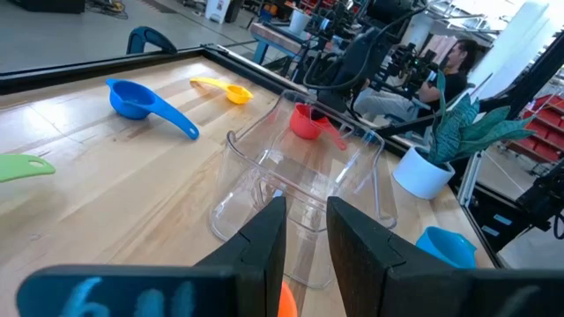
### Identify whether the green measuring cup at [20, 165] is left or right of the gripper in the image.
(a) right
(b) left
(b)

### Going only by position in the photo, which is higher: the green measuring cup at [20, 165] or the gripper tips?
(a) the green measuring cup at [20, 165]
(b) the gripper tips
(a)

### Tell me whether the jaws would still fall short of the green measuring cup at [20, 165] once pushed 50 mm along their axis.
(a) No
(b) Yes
(b)

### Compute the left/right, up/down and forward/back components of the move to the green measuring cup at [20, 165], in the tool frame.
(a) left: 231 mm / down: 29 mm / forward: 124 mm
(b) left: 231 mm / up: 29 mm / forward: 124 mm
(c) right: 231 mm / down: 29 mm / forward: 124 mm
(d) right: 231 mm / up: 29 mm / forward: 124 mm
(a)

